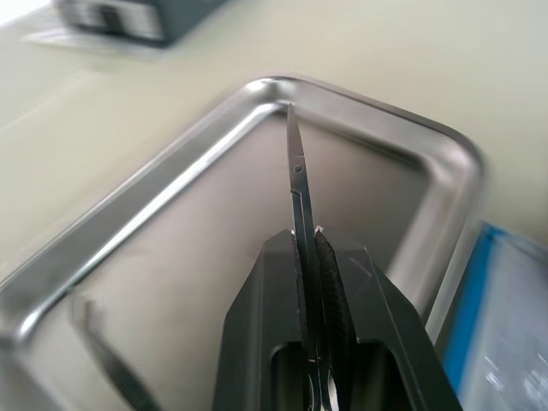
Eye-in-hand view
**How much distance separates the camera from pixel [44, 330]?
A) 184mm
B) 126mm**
A

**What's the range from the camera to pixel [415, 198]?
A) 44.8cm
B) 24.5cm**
B

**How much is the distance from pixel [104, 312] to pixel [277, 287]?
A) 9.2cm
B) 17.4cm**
B

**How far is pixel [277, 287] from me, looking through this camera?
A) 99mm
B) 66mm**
B

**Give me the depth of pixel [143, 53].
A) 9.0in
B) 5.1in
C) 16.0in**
C

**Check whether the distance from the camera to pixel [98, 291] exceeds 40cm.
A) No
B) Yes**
A

